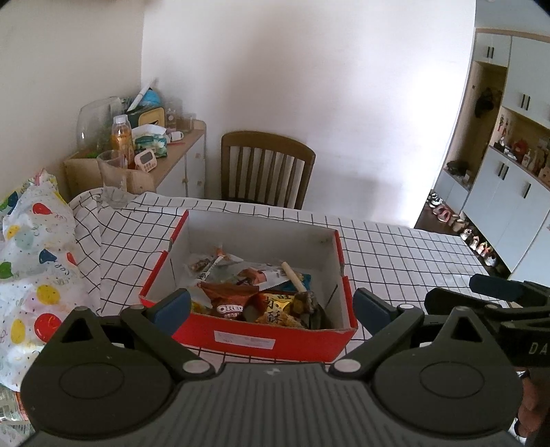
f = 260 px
**What's the depth of the cluttered side cabinet at (x=172, y=155) in this frame?**
0.822 meters

**Range to the yellow packet at (x=278, y=308)?**
0.344 meters

**Identify whichever of the red cardboard box at (x=339, y=256) and the checked tablecloth at (x=406, y=251) lies farther from the camera.**
The checked tablecloth

**Estimate how far the cluttered side cabinet at (x=172, y=155) lies from the checked tablecloth at (x=406, y=251) in the physical scene.**
0.791 meters

**Has the brown Oreo pack at (x=229, y=303) got more than 0.7 meters of space between it and the camera? Answer yes or no.**
No

**The wooden chair at (x=266, y=169) or the cream stick at (x=292, y=275): which one is nearer the camera?**
The cream stick

**From this vantage point, how far off is point (x=127, y=172)?**
0.608 meters

